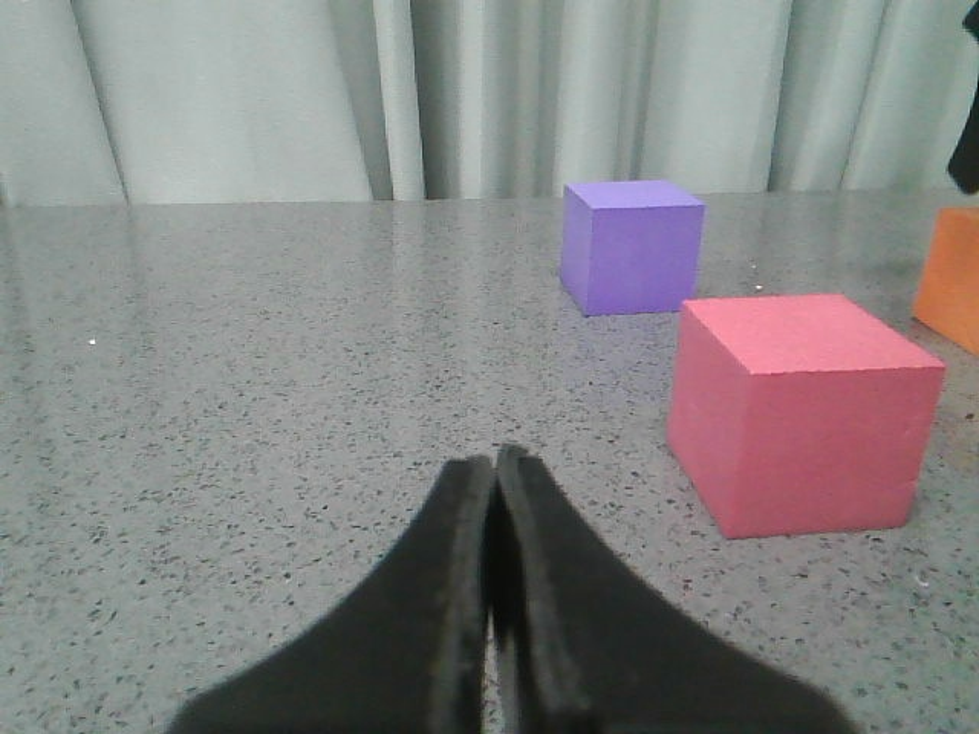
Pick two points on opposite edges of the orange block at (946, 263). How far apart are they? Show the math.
Actual span ≈ 6.3 cm
Opposite edges: (946, 208), (946, 335)
Span in the image = 335 - 208 = 127 px
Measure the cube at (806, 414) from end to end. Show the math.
Actual span ≈ 8.7 cm
Opposite edges: (668, 420), (933, 409)
Span in the image = sqrt((933 - 668)^2 + (420 - 409)^2) = 265 px
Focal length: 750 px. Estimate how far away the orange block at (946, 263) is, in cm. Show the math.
Depth = focal length * actual span / span in the image = 750 * 6.3 / 127 = 37.2 cm
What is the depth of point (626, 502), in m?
0.26
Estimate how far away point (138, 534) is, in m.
0.24
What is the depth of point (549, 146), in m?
0.67
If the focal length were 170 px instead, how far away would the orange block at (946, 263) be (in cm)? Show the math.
Depth = focal length * actual span / span in the image = 170 * 6.3 / 127 = 8.4 cm
